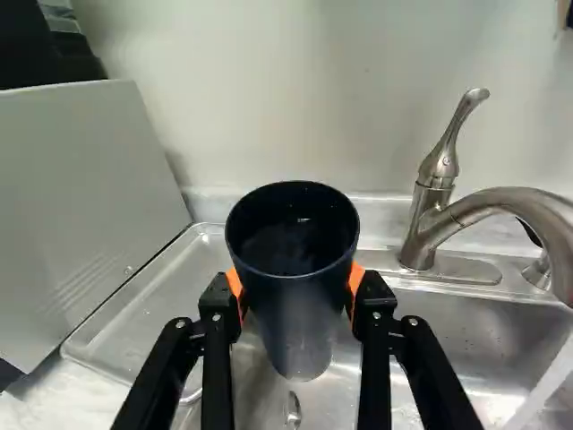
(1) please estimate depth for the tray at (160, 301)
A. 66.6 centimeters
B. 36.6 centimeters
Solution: B. 36.6 centimeters
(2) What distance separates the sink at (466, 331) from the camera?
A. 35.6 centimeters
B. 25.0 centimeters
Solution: A. 35.6 centimeters
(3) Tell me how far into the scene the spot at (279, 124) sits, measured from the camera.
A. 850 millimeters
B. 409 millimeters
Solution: B. 409 millimeters
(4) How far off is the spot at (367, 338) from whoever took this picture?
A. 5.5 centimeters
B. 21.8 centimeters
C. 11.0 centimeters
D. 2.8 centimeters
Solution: C. 11.0 centimeters
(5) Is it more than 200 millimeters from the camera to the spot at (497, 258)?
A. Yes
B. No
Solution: A. Yes
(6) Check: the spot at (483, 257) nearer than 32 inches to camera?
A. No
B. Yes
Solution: B. Yes
